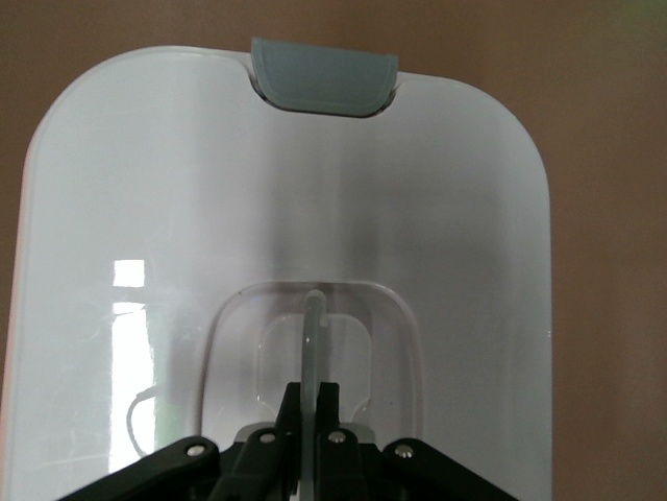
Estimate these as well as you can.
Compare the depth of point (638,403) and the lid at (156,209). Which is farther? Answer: Point (638,403)
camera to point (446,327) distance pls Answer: About 191 millimetres
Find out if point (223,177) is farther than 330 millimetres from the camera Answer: No
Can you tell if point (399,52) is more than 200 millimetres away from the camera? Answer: Yes
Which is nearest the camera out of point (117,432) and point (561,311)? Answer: Point (117,432)
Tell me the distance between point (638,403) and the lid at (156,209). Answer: About 451 millimetres
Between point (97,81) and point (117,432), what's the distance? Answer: About 147 millimetres
